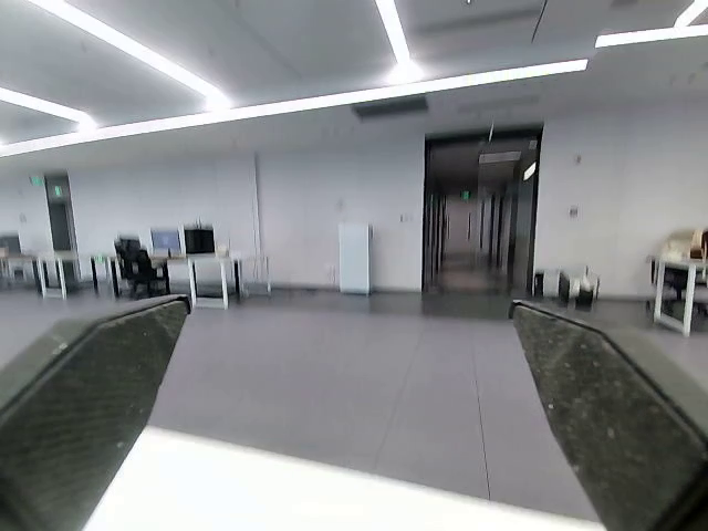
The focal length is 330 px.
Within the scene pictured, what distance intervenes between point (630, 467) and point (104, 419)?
0.111m

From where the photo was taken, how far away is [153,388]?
8.7cm

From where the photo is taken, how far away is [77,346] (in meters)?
0.067

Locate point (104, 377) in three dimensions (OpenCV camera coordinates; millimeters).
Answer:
(-54, 20, 73)

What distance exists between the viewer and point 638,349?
67 mm

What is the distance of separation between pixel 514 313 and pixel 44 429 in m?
0.118

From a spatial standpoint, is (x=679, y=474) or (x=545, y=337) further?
(x=545, y=337)

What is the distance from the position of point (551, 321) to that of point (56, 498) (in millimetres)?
115

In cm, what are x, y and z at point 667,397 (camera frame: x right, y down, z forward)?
(5.7, 2.0, 6.0)

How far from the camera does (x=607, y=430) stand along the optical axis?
7.0 centimetres

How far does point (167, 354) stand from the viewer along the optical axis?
0.302ft

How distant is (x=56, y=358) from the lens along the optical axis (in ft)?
0.215

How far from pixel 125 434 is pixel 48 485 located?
1.6cm

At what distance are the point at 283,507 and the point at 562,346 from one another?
37.0 centimetres

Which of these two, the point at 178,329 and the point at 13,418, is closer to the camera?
the point at 13,418

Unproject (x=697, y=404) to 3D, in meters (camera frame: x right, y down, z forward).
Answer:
(0.061, 0.021, 0.059)

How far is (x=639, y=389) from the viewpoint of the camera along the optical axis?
0.209 feet

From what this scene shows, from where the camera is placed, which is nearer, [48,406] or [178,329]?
[48,406]

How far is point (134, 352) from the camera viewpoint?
7.9 centimetres

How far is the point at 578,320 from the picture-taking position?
0.077 m

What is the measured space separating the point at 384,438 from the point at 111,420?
1.675m
